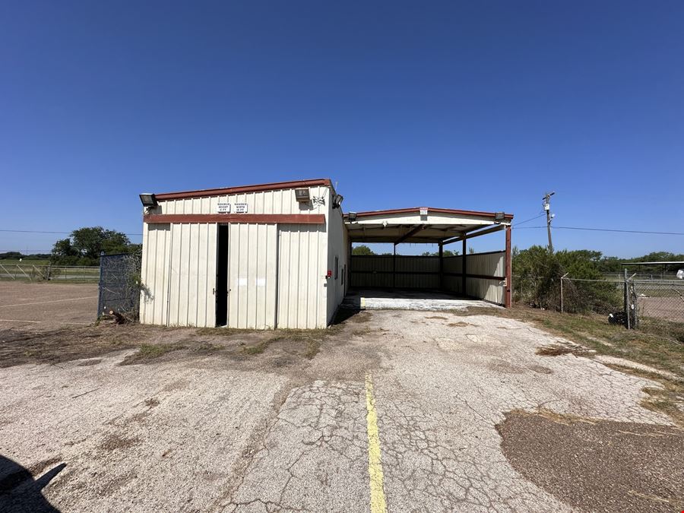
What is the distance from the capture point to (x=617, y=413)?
11.2 ft

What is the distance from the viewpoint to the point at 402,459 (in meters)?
2.55

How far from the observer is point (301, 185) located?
759 cm

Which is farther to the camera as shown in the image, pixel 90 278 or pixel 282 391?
pixel 90 278

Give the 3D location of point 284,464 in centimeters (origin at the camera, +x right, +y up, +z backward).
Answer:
(-52, -188, -245)

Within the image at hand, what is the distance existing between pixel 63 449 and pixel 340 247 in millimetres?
9839

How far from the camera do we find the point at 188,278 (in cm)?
779

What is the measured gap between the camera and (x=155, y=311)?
25.9ft

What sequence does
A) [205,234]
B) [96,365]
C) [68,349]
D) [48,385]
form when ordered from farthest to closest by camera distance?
1. [205,234]
2. [68,349]
3. [96,365]
4. [48,385]

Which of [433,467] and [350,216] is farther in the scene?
[350,216]

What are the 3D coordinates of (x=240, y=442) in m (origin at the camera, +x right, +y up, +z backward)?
(-1.03, -1.89, -2.76)

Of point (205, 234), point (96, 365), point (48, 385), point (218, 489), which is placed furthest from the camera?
point (205, 234)

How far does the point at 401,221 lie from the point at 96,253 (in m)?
95.1

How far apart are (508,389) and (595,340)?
15.3ft

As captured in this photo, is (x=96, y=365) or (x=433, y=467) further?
(x=96, y=365)

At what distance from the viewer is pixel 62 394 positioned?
379cm

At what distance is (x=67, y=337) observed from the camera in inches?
263

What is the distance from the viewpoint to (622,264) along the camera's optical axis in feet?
21.4

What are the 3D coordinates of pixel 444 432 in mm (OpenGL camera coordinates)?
(1127, -1936, -2990)

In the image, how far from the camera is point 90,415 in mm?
3260

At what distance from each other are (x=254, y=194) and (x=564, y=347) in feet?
28.4

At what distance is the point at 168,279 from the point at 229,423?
6.17m

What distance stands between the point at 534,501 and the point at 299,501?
1.81 meters
